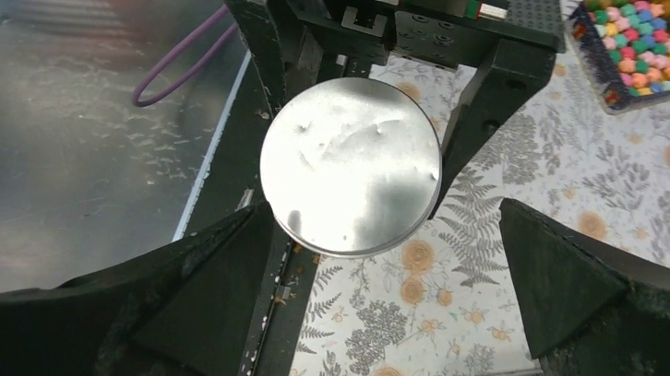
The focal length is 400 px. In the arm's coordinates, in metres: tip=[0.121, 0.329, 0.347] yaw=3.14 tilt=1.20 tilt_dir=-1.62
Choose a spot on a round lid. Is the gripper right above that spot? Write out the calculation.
Round lid: at (350, 168)
Where the gripper would land: (379, 220)
Error right in the picture: about -0.013 m
Error up in the picture: about 0.023 m
Picture right, in the arm's axes = (cos(yaw), sin(yaw)) = (cos(3.14), sin(3.14)) = (-1.000, 0.002)
Picture up, in the arm's axes = (-sin(yaw), cos(yaw)) = (-0.002, -1.000)
Move = error right * picture right + error up * picture up = -0.013 * (-1.000, 0.002) + 0.023 * (-0.002, -1.000) = (0.013, -0.023) m
Goal = tip + move = (0.121, 0.329) + (0.013, -0.023) = (0.134, 0.306) m
Length of the move = sqrt(0.013^2 + (-0.023)^2) = 0.026 m
Lined up (within 0.02 m)? 0.026 >= 0.02, so no
